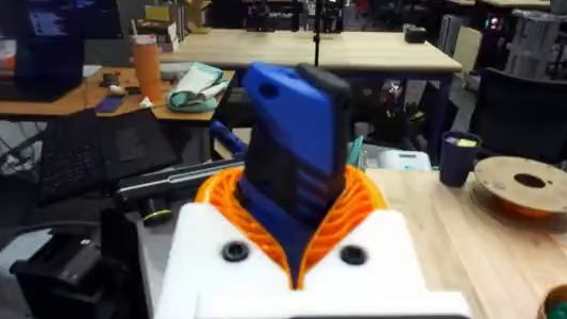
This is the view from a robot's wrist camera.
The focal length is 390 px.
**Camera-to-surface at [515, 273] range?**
0.62 m.

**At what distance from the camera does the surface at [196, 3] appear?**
3.01 m.

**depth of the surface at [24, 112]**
1.49 m.

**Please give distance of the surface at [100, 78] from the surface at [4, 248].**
1.69 m.

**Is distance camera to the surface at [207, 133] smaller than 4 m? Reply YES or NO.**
YES.

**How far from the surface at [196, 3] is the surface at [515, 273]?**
2.97 m.

